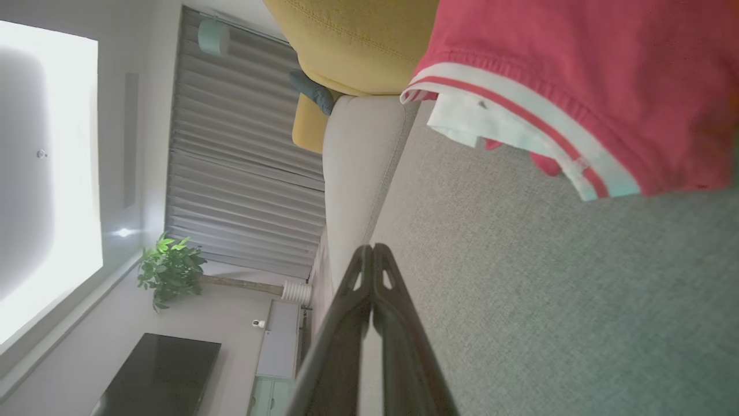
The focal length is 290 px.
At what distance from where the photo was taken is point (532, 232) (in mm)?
153

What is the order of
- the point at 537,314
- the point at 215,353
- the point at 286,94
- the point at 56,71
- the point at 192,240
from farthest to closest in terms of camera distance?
the point at 192,240, the point at 286,94, the point at 215,353, the point at 56,71, the point at 537,314

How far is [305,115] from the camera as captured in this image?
2.627 meters

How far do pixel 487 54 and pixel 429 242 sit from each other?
0.487ft

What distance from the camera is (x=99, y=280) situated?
3153mm

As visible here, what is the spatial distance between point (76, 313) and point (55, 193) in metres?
1.215

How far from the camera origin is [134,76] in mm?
2895

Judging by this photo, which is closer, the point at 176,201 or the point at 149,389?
the point at 149,389

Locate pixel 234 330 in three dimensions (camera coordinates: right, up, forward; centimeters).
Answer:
(-152.7, -111.2, 318.5)

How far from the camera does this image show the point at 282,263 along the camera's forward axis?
436.5 cm

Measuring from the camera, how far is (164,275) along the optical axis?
3.163 meters

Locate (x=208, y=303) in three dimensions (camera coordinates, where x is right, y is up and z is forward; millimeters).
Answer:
(-1957, -867, 3421)

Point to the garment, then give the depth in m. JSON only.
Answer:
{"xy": [577, 69], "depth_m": 0.106}

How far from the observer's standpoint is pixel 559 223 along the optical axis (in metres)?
0.140

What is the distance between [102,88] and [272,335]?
111.15 inches

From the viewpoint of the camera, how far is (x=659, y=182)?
9.0 cm

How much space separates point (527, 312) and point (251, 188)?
13.361 feet

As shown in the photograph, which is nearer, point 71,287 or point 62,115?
point 62,115
